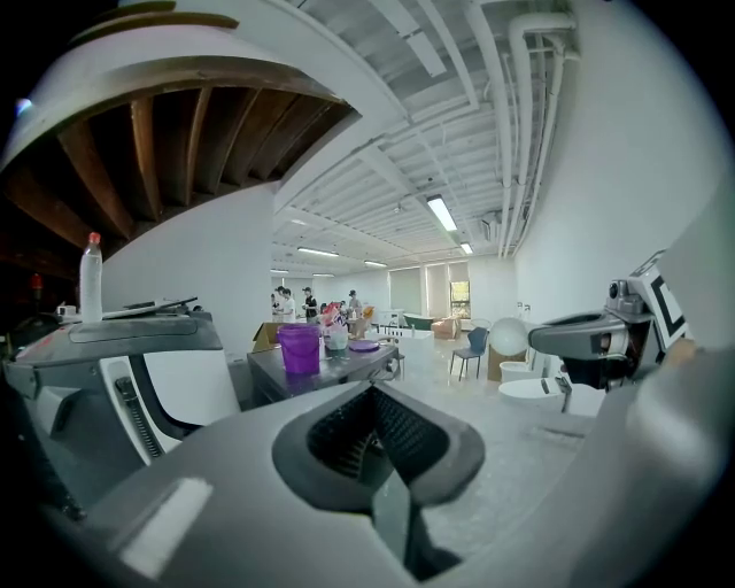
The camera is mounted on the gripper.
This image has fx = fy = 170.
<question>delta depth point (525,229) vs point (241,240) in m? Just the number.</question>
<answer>1.01</answer>
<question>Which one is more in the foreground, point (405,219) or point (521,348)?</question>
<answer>point (521,348)</answer>
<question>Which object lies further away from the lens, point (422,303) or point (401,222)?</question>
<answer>point (422,303)</answer>
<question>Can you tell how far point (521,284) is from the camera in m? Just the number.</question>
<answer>3.41</answer>
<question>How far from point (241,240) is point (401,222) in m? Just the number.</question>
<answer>2.71</answer>
